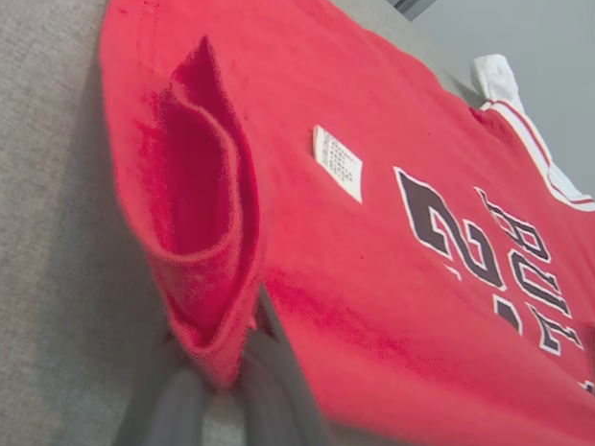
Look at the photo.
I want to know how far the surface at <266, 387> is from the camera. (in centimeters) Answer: Approx. 7.1 cm.
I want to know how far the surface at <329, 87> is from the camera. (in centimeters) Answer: Approx. 20.2 cm.
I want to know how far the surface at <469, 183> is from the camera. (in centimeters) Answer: Approx. 26.7 cm.
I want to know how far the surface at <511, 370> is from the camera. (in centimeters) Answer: Approx. 18.4 cm.
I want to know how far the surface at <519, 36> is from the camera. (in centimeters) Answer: Approx. 74.1 cm.
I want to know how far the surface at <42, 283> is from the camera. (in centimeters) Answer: Approx. 10.3 cm.
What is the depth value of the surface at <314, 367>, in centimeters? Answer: Approx. 12.5 cm.
